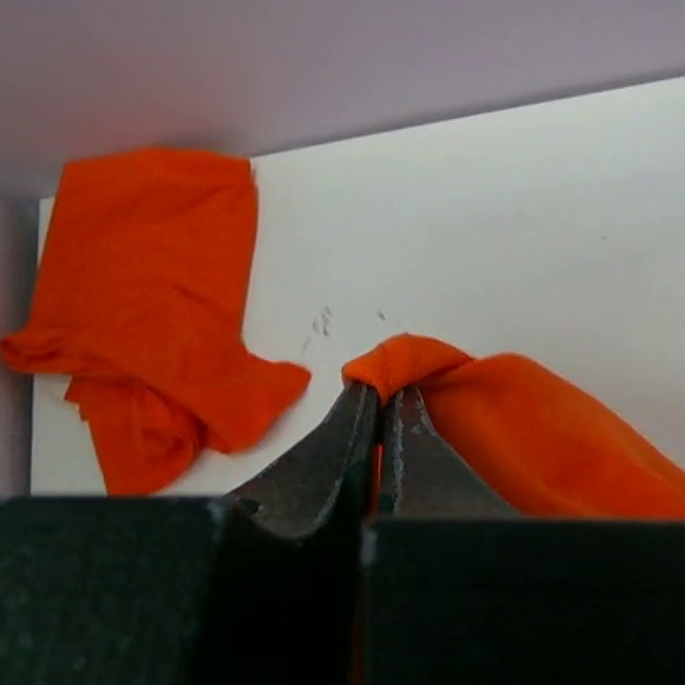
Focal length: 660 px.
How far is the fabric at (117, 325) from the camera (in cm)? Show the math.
Actual size ≈ 19.8 cm
Opposite edges: (1, 358), (247, 290)
Size in the image = √((247 − 1)² + (358 − 290)²) = 255 px
Depth = focal length × actual size ÷ size in the image = 660 × 19.8 ÷ 255 = 51.2 cm
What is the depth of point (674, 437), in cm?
49.3
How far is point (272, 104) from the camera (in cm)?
54.5
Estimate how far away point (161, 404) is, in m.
0.489
